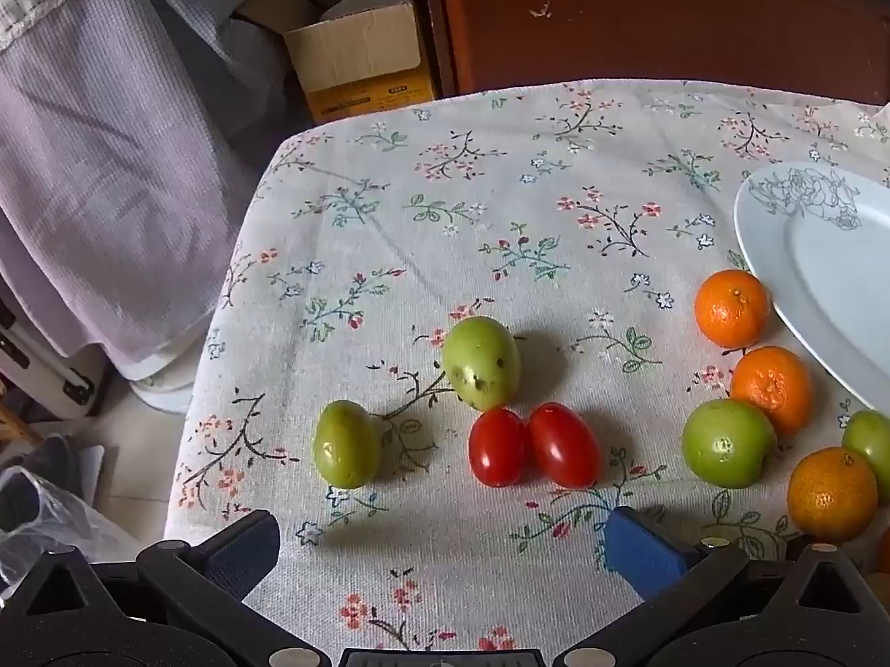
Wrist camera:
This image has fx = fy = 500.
For the green fruit seen at column 481, row 362, is its width over 2 inches?
no
Which one is more in the foreground, the green fruit seen at column 481, row 362 or the cardboard box seen at column 355, row 56?
the green fruit
i need the depth for the floral tablecloth seen at column 510, row 211
10 inches
